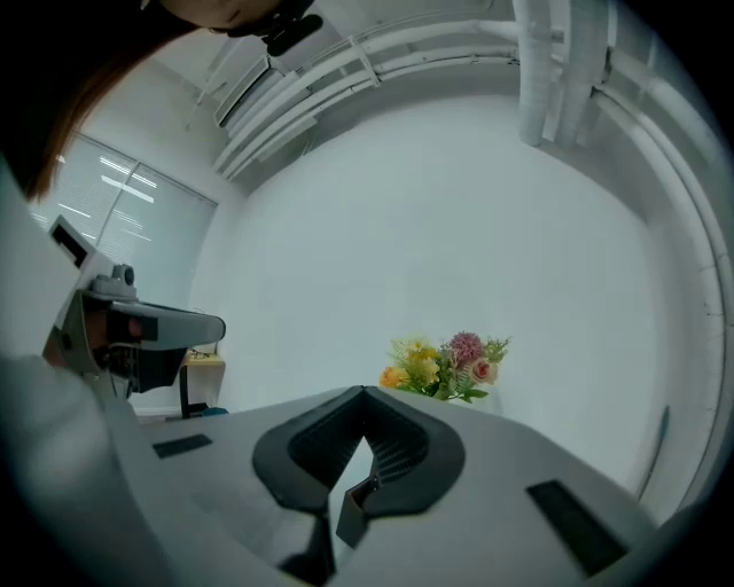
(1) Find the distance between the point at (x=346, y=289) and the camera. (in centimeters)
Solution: Somewhere near 73.0 cm.
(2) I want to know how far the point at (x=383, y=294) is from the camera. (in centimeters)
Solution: Depth: 64.9 cm.
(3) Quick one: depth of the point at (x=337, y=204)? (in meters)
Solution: It's 0.887 m away.
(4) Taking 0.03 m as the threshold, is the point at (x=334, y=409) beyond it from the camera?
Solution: yes
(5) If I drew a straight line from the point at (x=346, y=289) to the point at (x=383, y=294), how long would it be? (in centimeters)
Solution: Approximately 17.0 cm.
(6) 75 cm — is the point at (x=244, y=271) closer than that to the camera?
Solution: no
